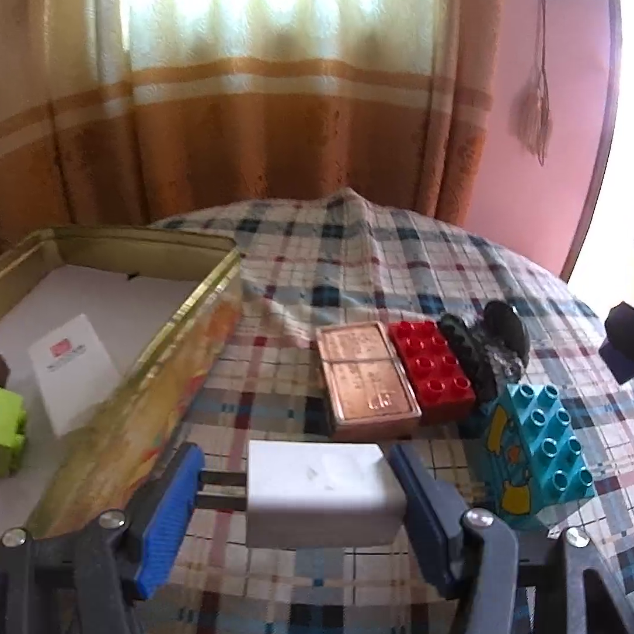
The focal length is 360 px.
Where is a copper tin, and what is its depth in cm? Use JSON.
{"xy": [371, 396], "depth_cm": 16.8}
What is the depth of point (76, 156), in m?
0.50
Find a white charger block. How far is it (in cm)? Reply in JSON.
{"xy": [310, 494], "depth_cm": 9.2}
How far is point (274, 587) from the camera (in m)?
0.12
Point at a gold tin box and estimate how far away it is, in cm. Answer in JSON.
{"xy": [115, 452], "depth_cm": 11.8}
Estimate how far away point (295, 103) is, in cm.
48.5
